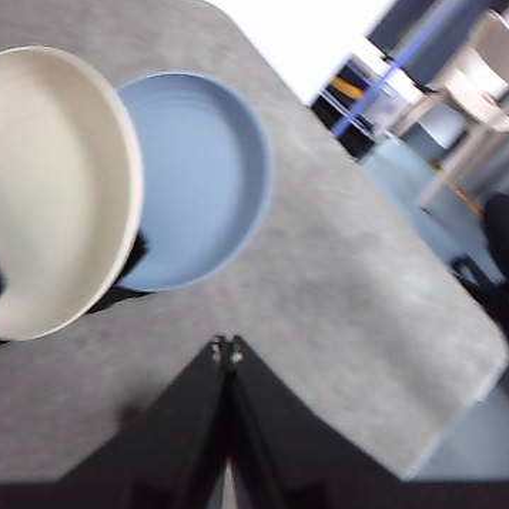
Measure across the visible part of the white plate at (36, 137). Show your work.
Real size ≈ 19.2 cm
Edges: (17, 49), (75, 317)
Size in the image = √((75 - 17)² + (317 - 49)²) = 274 px
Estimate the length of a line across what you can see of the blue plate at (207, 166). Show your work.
Real size ≈ 18.5 cm
Edges: (195, 74), (195, 280)
Size in the image = 280 - 74 = 206 px
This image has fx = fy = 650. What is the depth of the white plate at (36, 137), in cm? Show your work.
Distance = focal length · real size / size in the image = 650 · 19.2 / 274 = 45.5 cm
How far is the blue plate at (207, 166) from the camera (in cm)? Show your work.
Distance = focal length · real size / size in the image = 650 · 18.5 / 206 = 58.4 cm
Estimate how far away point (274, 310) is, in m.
0.691
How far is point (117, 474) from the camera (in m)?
0.080
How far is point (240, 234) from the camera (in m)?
0.546
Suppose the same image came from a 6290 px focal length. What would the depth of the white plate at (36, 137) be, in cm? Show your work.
Distance = focal length · real size / size in the image = 6290 · 19.2 / 274 = 440.8 cm
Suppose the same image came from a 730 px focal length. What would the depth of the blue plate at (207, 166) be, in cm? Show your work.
Distance = focal length · real size / size in the image = 730 · 18.5 / 206 = 65.6 cm
